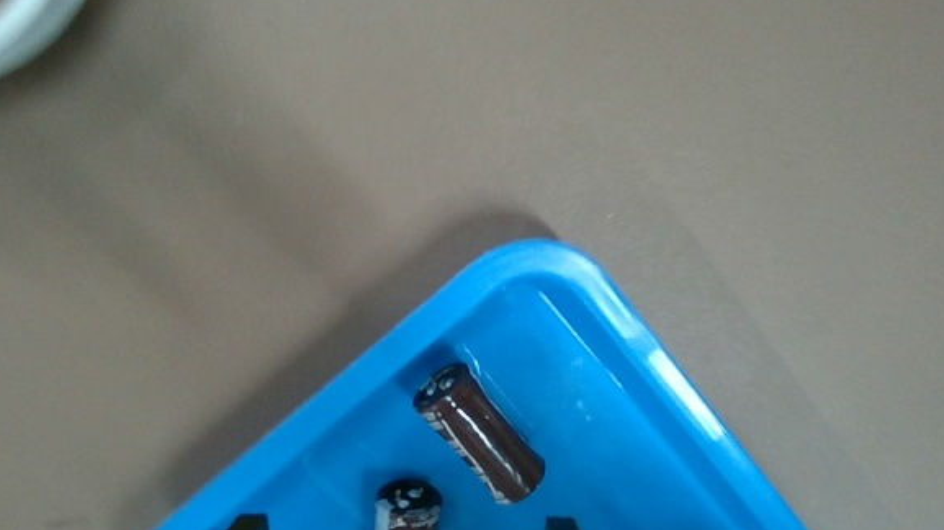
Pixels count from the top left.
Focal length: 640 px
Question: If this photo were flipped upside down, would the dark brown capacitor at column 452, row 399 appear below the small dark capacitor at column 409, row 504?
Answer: yes

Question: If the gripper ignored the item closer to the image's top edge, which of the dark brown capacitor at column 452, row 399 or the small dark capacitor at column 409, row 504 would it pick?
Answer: the small dark capacitor

